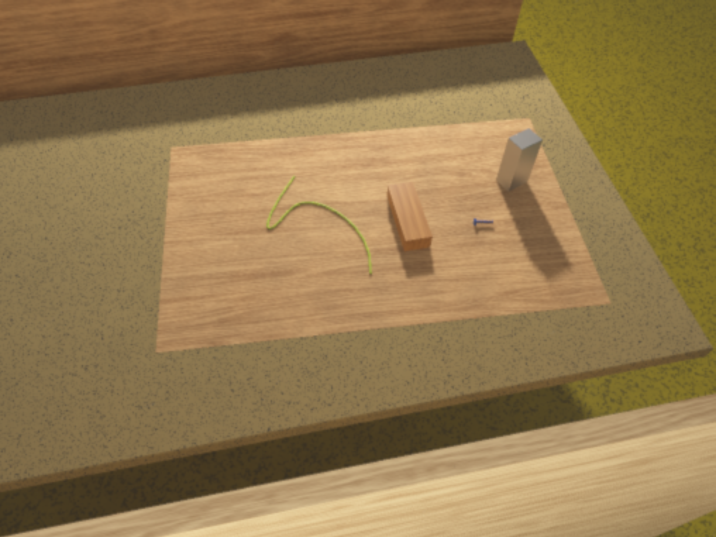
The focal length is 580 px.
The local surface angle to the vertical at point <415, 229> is 90°.
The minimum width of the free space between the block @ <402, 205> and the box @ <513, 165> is 157 millimeters.
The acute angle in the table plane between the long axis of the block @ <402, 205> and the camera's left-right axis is 78°.
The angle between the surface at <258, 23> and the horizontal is 90°.
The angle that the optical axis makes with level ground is 55°.
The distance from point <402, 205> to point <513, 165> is 202 millimeters.
